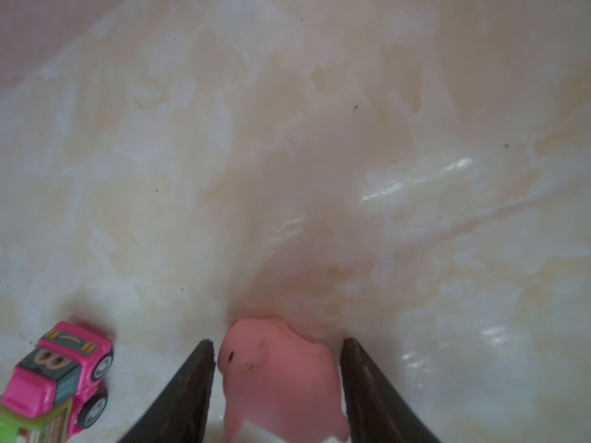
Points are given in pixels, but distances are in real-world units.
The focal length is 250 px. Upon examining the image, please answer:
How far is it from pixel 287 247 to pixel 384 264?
0.037 metres

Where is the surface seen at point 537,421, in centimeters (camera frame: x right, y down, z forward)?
(8.3, 6.5, 9.5)

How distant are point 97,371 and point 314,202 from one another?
0.124 meters

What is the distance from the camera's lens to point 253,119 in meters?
0.098

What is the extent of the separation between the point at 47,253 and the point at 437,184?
0.183m

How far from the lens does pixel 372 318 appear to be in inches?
3.93

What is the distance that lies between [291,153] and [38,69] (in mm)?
134

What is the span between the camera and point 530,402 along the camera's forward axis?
0.312 feet

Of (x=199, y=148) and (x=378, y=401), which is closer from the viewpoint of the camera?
(x=378, y=401)

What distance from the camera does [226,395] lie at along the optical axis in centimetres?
8.2

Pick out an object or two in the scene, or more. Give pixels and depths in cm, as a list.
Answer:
- pink truck [53, 379]: 9.5 cm
- pink pig [276, 375]: 8.0 cm

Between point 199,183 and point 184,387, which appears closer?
point 184,387

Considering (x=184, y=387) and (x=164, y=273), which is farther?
(x=164, y=273)

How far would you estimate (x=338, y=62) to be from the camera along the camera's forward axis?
92 millimetres

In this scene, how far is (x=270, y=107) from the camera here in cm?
9.7

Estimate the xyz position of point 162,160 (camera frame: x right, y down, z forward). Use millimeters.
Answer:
(-60, -26, 105)

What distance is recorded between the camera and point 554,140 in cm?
8.5

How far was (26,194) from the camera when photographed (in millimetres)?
118
